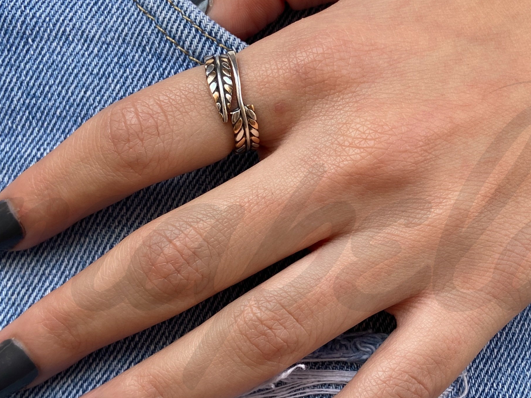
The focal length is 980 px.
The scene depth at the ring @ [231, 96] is 7.9 inches.
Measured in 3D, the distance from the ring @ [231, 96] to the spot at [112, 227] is 1.6 inches.
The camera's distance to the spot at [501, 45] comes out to 8.1 inches.
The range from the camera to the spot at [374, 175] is 7.9 inches.
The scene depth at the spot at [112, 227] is 8.5 inches.
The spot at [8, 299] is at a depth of 8.4 inches.
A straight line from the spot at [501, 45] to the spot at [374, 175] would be 1.5 inches long.
